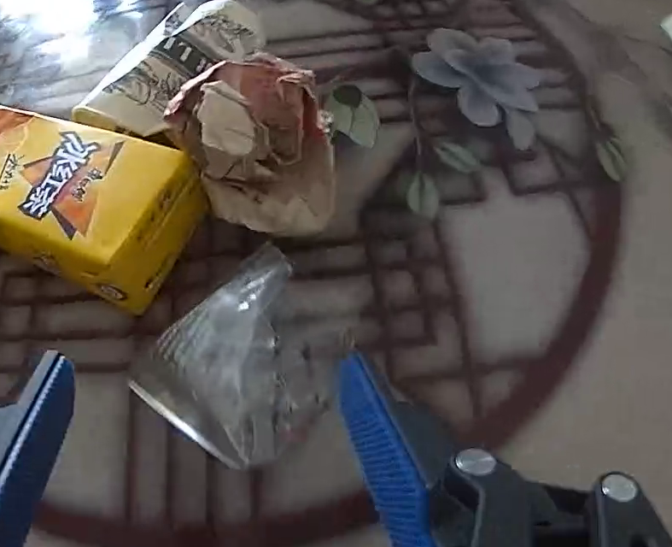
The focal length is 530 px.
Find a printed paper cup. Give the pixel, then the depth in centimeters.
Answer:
(185, 56), 21.0 centimeters

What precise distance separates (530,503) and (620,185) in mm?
197

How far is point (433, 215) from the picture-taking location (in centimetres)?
21.5

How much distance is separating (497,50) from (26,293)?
0.274 meters

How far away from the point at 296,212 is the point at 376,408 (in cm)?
9.4

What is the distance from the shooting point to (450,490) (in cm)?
8.0

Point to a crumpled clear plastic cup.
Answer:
(236, 364)

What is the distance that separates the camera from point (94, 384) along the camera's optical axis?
176mm

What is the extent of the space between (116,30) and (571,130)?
0.280 metres

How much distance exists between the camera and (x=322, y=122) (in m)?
0.176

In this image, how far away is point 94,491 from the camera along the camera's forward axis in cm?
15.6

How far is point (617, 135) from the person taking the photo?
0.788ft

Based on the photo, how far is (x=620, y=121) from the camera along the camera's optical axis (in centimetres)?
24.5

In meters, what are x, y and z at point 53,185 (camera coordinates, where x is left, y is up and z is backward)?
(0.105, 0.033, -0.174)

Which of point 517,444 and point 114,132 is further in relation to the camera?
point 114,132

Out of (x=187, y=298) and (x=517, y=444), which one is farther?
(x=187, y=298)

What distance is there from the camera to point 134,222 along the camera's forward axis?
0.544 ft

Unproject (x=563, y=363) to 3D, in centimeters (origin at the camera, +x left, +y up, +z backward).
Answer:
(-8.7, -3.4, -18.2)
